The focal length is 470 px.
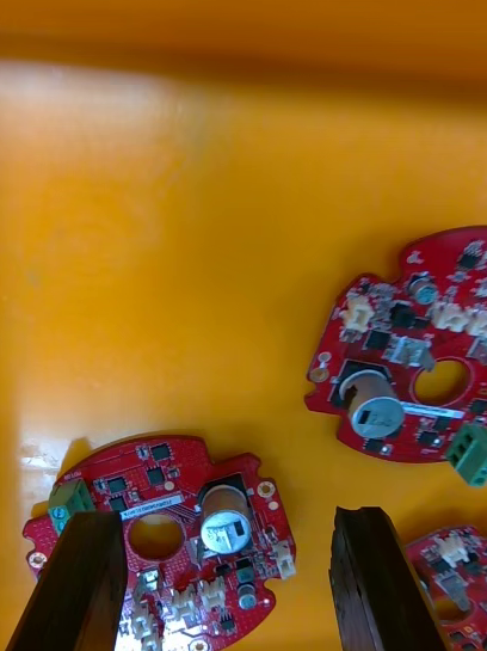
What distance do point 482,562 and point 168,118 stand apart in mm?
196

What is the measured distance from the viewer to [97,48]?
0.375 ft

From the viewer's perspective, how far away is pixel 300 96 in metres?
0.125

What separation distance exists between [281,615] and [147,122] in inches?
7.82

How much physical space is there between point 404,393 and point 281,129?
0.307ft

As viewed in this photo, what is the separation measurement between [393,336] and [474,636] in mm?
155

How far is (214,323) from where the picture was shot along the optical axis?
147mm

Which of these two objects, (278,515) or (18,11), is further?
(278,515)

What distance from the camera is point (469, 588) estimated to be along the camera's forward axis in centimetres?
19.5

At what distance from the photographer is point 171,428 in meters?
0.160

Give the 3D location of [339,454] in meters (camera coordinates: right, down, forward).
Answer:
(0.035, 0.047, 0.173)

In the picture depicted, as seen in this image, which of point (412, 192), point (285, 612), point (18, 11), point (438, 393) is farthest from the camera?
point (285, 612)

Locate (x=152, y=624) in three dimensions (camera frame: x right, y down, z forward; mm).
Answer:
(-33, 107, 172)

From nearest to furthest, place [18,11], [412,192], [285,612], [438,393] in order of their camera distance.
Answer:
[18,11] → [412,192] → [438,393] → [285,612]

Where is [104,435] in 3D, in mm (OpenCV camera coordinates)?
(-47, 37, 158)

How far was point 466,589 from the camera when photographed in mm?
196

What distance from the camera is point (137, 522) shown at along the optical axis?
0.560 ft

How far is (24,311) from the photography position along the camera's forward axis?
5.46 inches

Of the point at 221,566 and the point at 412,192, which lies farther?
the point at 221,566

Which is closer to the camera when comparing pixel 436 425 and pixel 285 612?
pixel 436 425

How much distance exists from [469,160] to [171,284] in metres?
0.096

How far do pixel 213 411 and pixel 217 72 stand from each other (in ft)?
0.339

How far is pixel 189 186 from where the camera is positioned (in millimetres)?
131
